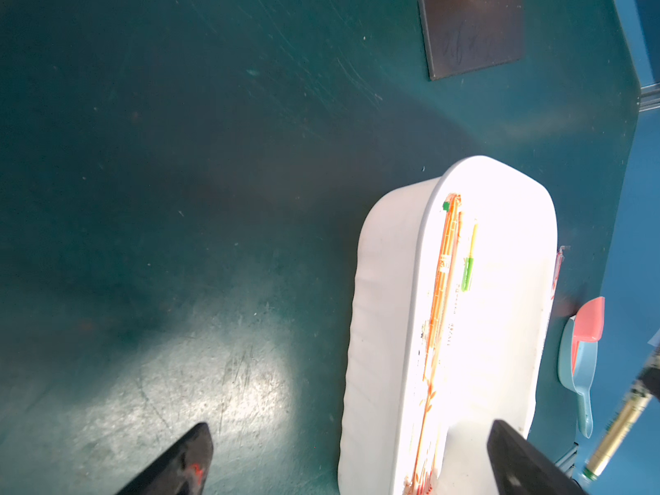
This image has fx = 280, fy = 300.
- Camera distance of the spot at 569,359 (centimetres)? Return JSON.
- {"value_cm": 40.8}
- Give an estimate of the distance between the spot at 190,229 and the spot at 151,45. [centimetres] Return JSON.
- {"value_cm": 6.7}
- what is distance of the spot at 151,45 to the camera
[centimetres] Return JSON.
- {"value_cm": 11.5}
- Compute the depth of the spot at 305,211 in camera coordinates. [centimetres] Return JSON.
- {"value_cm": 15.5}
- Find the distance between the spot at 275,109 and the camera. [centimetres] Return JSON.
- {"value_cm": 14.2}
